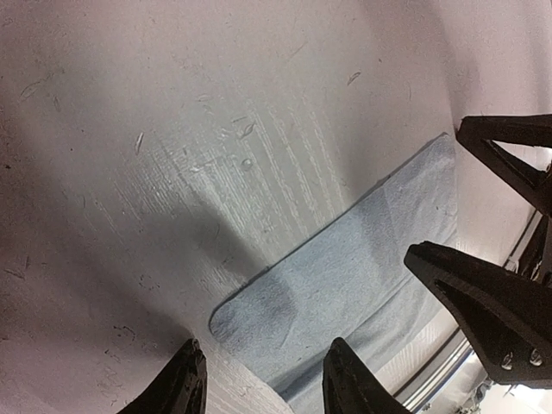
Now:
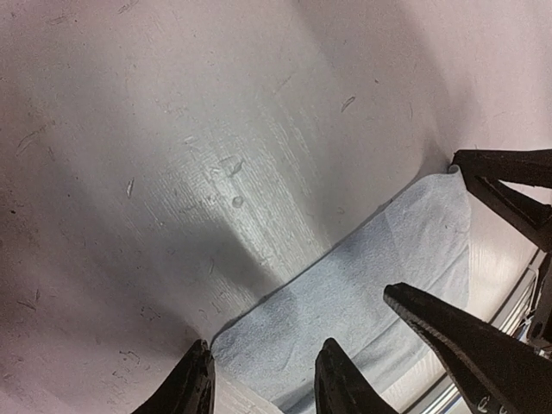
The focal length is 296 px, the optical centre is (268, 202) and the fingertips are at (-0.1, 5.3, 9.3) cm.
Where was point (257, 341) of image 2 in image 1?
[257, 315]
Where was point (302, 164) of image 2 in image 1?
[310, 131]
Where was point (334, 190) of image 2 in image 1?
[338, 161]
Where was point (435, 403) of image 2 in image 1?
[423, 386]
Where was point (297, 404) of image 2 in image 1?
[292, 386]
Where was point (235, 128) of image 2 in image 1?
[249, 91]
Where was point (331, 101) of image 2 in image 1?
[339, 74]
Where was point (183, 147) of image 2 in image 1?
[196, 105]
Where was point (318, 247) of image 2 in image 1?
[321, 217]
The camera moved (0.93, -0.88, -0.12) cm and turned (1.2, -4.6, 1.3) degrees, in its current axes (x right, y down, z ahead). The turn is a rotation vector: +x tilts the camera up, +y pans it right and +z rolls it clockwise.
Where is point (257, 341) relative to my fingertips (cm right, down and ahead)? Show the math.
In image 1: (257, 315)
Lens distortion: too large to triangulate
Estimated depth ≈ 10.2 cm
Right of the camera ≈ -0.4 cm
Down from the camera ≈ 5.2 cm
Offset = (right, down, depth) − fingertips = (-0.4, 5.2, 10.2) − (-0.1, 5.3, 9.3) = (-0.3, -0.1, 0.9) cm
Between the fingers? maybe
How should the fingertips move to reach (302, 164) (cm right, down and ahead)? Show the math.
In image 1: (310, 131)
Lens distortion: small
With the camera's turn undone = (310, 131) rotated by (-1.2, 4.6, -1.3) degrees = (333, 135)
Shift in x = 333 − 302 = 31 px
Pixels from centre = 333 − 268 = 65 px
Depth = (focal length × move right − pixels from centre × move ahead) ÷ shift = (296 × 0.93 − 65 × (-0.12)) ÷ 31 = (275.28 − (-7.8)) ÷ 31 = 283.08 ÷ 31 = 9.1 cm
Right of the camera = (x − centre x) × depth ÷ focal length = (302 − 268) × 9.1 ÷ 296 = 1.0 cm
Down from the camera = (y − centre y) × depth ÷ focal length = (164 − 202) × 9.1 ÷ 296 = -1.2 cm
Offset = (right, down, depth) − fingertips = (1.0, -1.2, 9.1) − (-0.1, 5.3, 9.3) = (1.1, -6.5, -0.2) cm
Between the fingers? no
